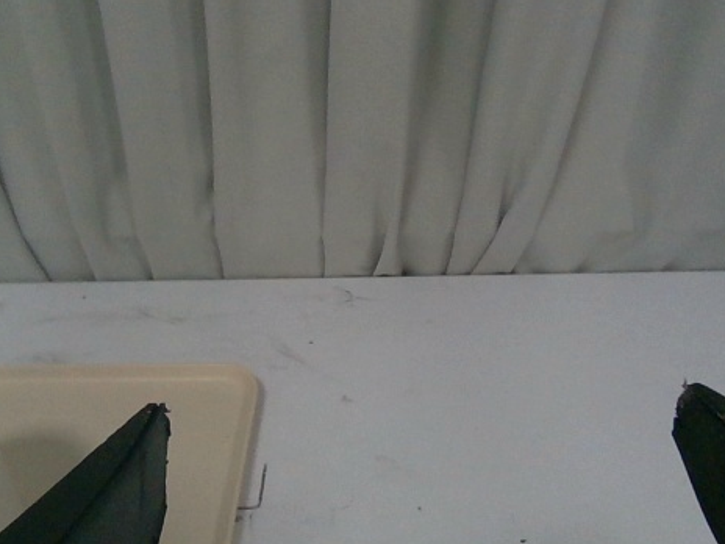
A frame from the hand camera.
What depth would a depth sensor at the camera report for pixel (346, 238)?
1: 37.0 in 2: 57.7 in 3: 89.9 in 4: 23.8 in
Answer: 4: 23.8 in
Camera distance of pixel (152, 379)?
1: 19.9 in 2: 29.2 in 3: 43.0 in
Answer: 1: 19.9 in
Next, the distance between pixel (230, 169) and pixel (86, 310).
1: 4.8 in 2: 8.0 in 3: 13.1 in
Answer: 2: 8.0 in
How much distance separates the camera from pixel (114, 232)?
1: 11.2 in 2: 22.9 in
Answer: 2: 22.9 in
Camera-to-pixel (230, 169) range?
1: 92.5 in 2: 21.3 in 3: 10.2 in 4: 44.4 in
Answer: 2: 21.3 in
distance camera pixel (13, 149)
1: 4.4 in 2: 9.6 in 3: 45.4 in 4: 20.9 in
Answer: 4: 20.9 in
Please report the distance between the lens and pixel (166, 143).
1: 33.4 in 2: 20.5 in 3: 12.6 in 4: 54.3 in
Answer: 2: 20.5 in
